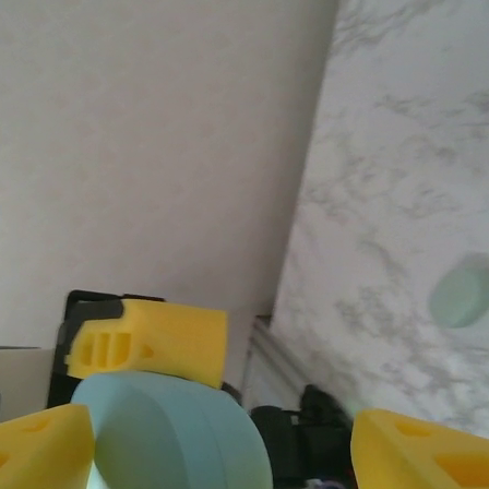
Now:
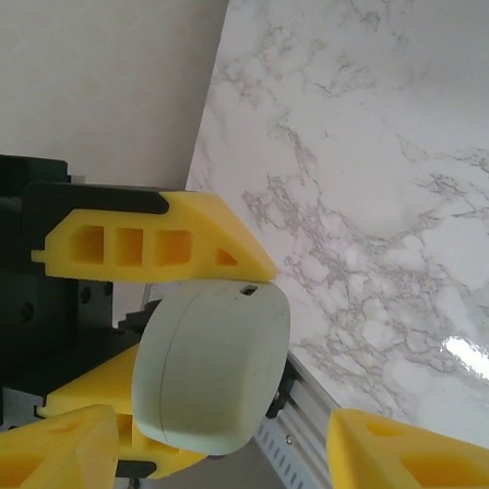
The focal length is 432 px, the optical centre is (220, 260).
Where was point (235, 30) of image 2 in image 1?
[318, 160]
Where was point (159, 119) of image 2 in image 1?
[252, 236]
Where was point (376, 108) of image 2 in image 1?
[461, 228]
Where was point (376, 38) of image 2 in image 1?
[453, 169]
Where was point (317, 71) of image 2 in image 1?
[399, 195]
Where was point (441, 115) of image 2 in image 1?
out of view
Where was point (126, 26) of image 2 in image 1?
[224, 163]
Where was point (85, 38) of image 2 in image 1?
[191, 176]
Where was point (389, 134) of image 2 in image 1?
[477, 252]
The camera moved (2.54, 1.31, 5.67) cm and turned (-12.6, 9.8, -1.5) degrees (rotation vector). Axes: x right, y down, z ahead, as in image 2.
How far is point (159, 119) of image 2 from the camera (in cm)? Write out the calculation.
In image 1: (252, 236)
Lens distortion: small
Without the rotation = (252, 236) rotated by (12.6, -9.8, 1.5) degrees = (179, 137)
Shift in x = 179 - 159 = 20 px
Pixels from centre = 179 - 220 = -41 px
Depth = (focal length * move right - pixels from centre * move ahead) / shift = (432 * 2.54 - (-41) * 5.67) / 20 = (1097.28 - (-232.47)) / 20 = 1329.75 / 20 = 66.5 cm
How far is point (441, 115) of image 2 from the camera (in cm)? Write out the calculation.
In image 1: out of view, so can't triangulate
Depth by eye ~ 31.3 cm
